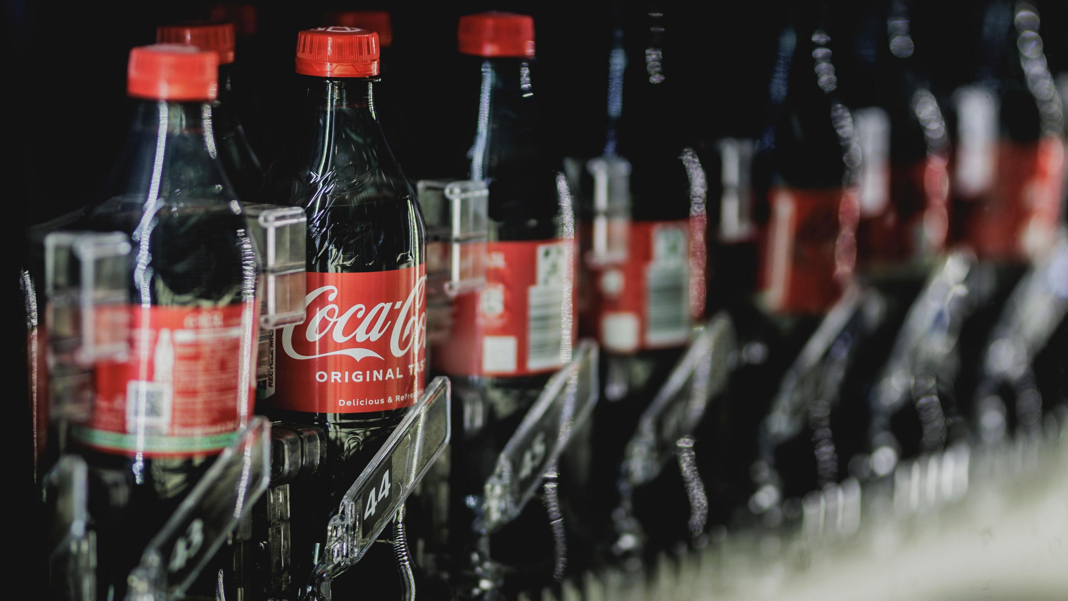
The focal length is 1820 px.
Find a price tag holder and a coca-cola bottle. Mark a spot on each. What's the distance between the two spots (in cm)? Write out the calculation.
Price tag holder: at (388, 479), depth ≈ 66.3 cm
Coca-cola bottle: at (517, 274), depth ≈ 74.3 cm
Offset in the image plane ≈ 8.9 cm
Depth offset = 74.3 − 66.3 = 8.0 cm
Straight-line distance = √(offset in the image plane² + depth offset²) = √(8.9² + 8.0²) = 12.0 cm
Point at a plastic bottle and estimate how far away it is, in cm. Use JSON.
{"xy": [348, 279], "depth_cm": 66.1}
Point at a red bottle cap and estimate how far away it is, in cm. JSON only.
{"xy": [172, 73], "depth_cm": 59.9}
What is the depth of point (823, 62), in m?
0.979
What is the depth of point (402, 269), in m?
0.673
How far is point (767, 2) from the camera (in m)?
0.994
